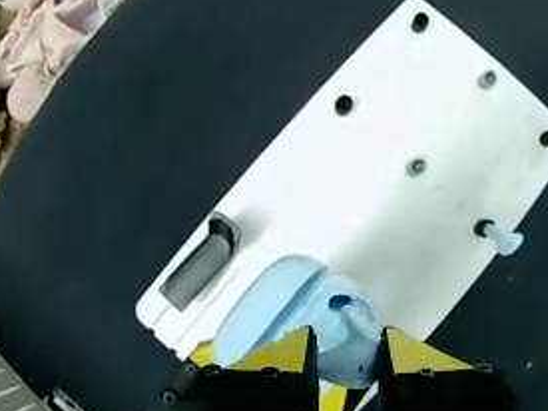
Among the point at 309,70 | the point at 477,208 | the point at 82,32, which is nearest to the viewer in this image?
the point at 477,208

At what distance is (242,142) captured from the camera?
0.281 metres

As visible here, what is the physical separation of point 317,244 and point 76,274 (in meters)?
0.187

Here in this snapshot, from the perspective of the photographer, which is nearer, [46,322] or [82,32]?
[46,322]

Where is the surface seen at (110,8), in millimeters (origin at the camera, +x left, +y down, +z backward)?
(227, -250, -486)

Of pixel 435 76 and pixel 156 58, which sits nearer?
pixel 435 76

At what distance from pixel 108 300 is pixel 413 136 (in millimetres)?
246

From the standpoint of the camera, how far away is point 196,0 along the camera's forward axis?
29.1 centimetres

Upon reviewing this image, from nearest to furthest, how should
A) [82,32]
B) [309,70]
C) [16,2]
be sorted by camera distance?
[309,70] → [82,32] → [16,2]

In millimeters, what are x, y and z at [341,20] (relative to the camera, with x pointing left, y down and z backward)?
(-45, -130, -274)

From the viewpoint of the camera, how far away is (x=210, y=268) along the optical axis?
25.1 cm

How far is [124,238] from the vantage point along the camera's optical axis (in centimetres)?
29.2

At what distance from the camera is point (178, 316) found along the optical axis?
27.5 centimetres

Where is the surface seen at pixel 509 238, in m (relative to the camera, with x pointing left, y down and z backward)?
(-0.135, 0.021, -0.216)

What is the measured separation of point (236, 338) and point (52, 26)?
1.778ft

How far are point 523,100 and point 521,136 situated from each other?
0.026 m

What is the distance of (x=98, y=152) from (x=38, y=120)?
0.073m

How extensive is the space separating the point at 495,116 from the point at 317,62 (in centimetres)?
12.8

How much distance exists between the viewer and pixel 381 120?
0.850 feet

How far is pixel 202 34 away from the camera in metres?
0.289

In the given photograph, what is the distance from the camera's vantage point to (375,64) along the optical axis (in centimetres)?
26.0

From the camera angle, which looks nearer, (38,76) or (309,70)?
(309,70)

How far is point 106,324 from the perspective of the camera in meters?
0.293
